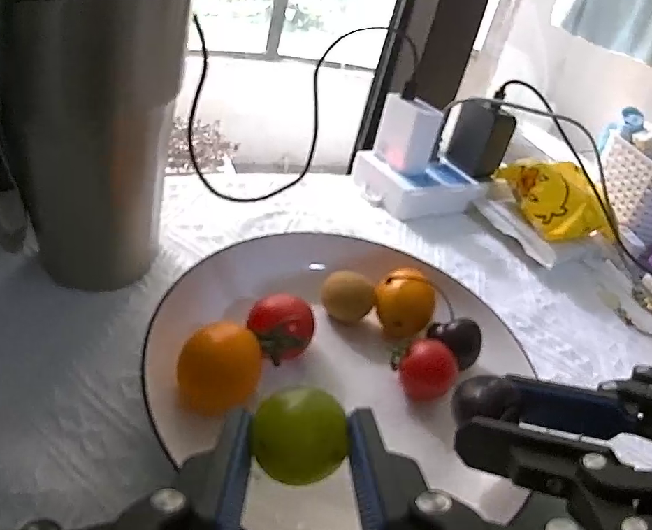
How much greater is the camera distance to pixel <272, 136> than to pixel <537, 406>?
64 inches
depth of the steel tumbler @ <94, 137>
6 inches
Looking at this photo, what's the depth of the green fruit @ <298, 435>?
4 inches
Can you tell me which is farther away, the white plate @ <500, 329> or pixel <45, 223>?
The white plate @ <500, 329>
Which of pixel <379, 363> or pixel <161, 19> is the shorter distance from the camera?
Pixel <161, 19>
